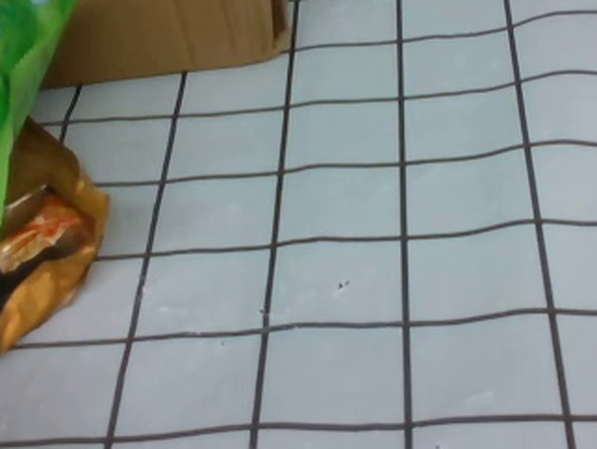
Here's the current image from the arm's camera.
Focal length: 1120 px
In this image, the depth of the point at 266,162 is roughly 45.0cm.
Of the point at 91,197 and the point at 527,17, the camera is farther from the point at 527,17.
For the point at 338,410 versus the point at 375,197, closer to the camera is the point at 338,410.
